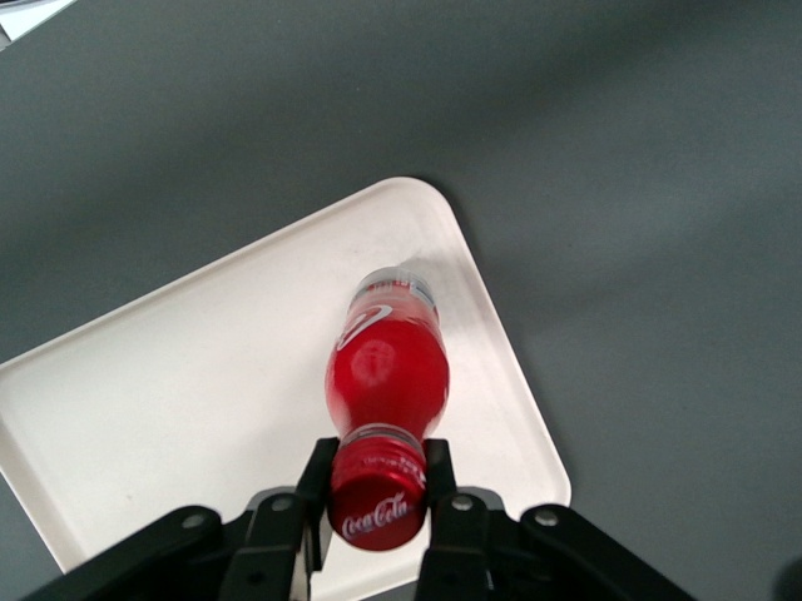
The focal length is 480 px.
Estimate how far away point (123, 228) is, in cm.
31.8
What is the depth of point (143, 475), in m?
0.350
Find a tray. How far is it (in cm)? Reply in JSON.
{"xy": [182, 400], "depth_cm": 33.8}
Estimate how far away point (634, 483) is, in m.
0.339
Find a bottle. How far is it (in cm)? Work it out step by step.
Pixel: (389, 363)
Edges: (328, 408), (442, 408)
Span in pixels = 442 - 328 = 114 px
Physical span: about 4.3 cm
Distance = focal length * physical span / span in pixels = 480 * 4.3 / 114 = 18.1 cm
